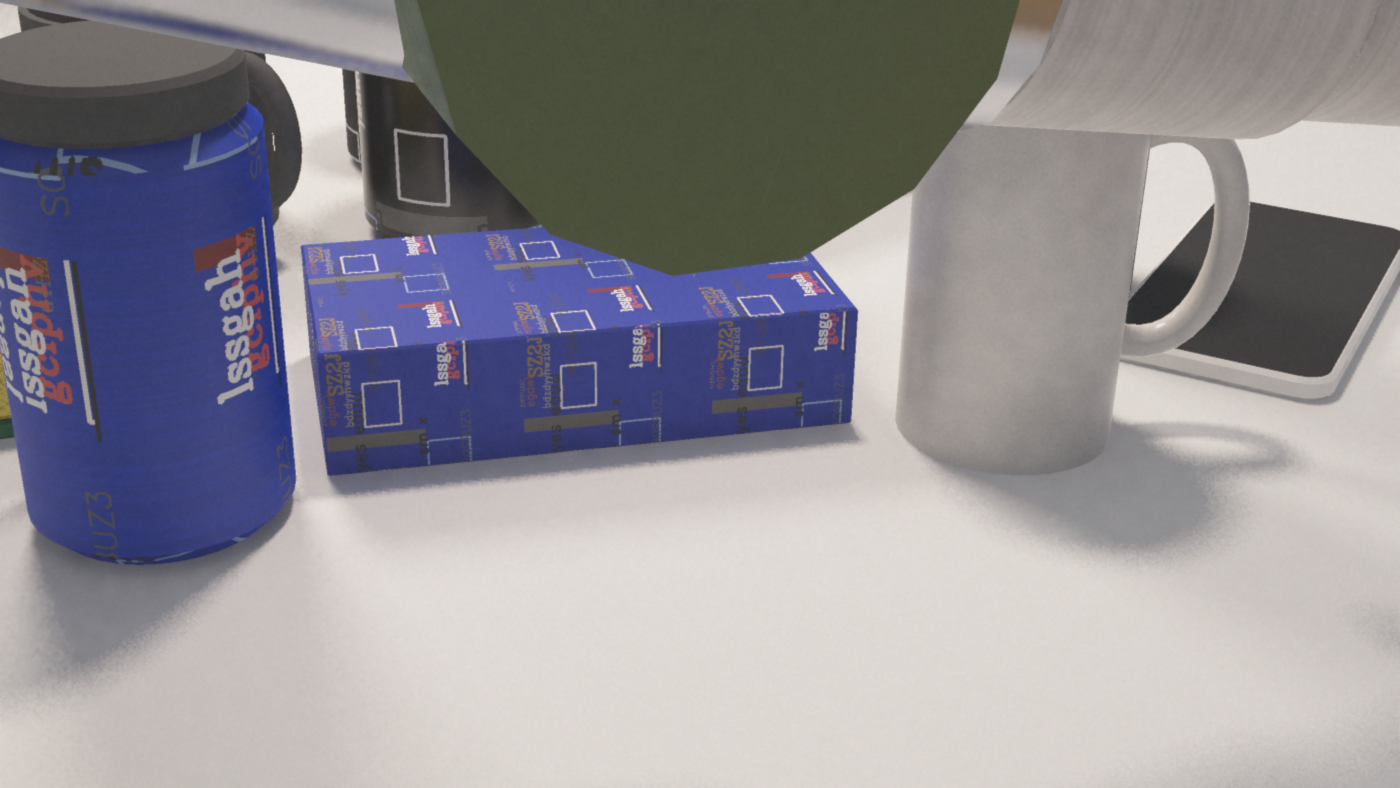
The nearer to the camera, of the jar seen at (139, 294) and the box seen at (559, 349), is the jar.
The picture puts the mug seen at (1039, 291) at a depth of 0.499 m.
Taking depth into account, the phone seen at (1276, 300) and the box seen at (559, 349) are 0.267 m apart.
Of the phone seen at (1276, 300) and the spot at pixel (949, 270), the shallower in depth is the spot at pixel (949, 270).
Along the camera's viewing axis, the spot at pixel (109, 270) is 0.429 m out.
